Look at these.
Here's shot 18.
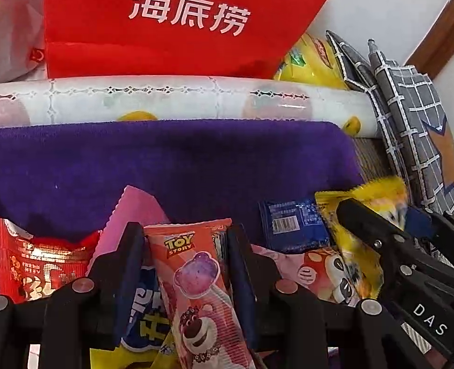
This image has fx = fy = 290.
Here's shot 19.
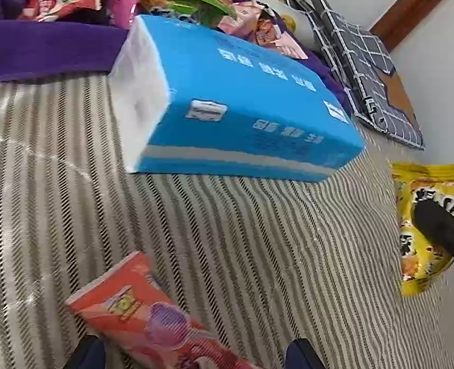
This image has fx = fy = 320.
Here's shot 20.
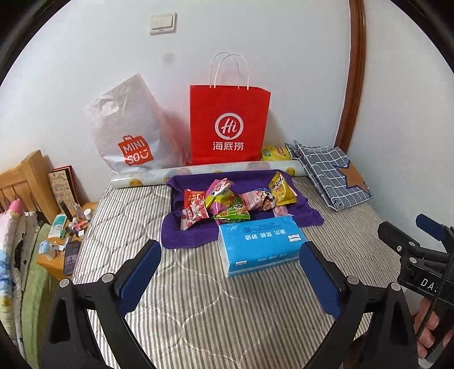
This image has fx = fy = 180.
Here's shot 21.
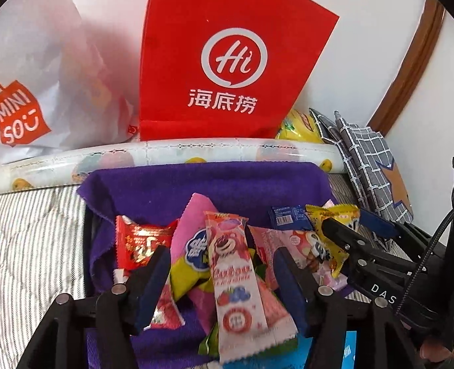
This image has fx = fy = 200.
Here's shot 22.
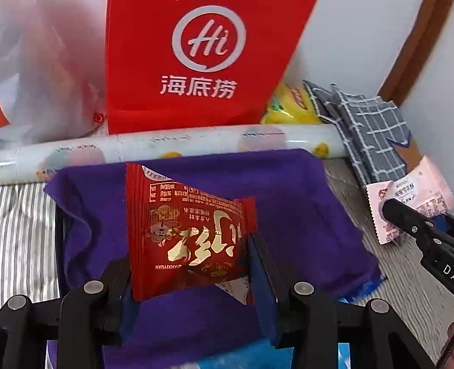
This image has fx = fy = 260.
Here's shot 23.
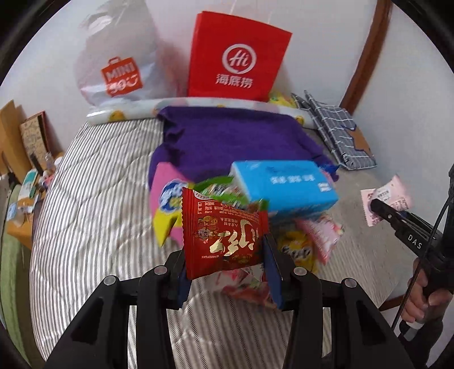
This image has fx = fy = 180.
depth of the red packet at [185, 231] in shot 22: 0.095 metres
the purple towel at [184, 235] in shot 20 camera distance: 0.323 metres
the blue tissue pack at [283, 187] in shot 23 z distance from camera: 0.217 metres
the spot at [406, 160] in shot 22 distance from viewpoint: 0.476 metres
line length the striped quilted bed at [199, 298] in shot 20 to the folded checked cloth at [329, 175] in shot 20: 0.554 metres
